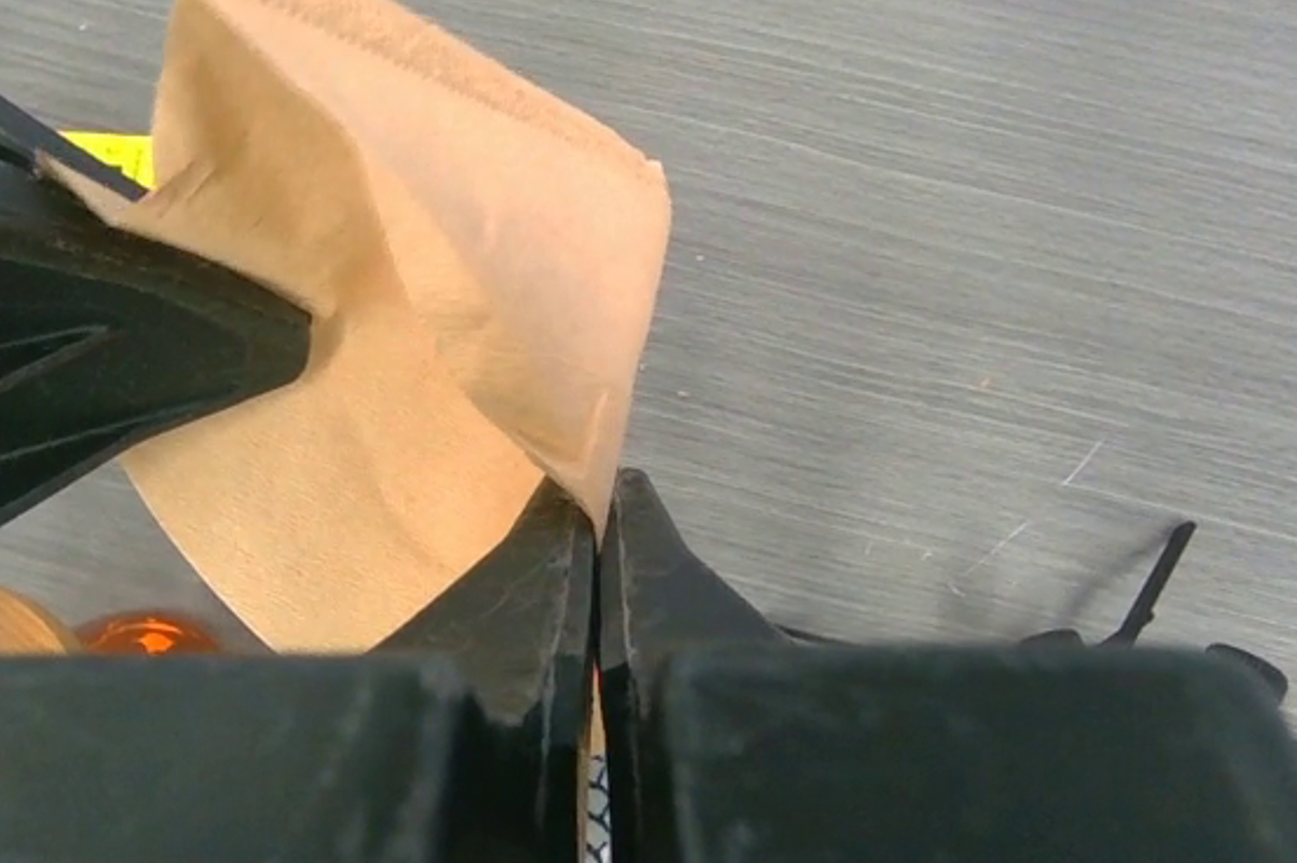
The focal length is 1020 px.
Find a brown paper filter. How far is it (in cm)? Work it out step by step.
Position in the image: (496, 242)
Edge pixels: (145, 199), (608, 494)
Size in pixels = sqrt((608 - 145)^2 + (494 - 199)^2) = 549 px
Physical size: about 7.2 cm
Depth = focal length * physical size / size in pixels = 1020 * 7.2 / 549 = 13.4 cm
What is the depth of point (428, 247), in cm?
12.9
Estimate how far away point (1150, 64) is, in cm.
49.1
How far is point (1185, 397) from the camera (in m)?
0.453
